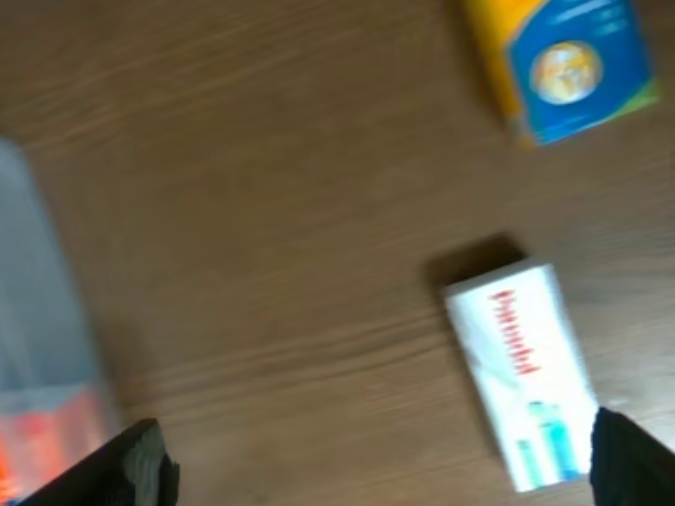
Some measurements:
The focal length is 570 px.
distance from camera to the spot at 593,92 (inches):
10
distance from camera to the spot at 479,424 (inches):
13
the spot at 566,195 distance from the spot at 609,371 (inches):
4
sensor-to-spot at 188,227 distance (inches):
13
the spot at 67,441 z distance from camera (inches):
12
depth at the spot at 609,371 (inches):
13
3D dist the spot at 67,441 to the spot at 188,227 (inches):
5
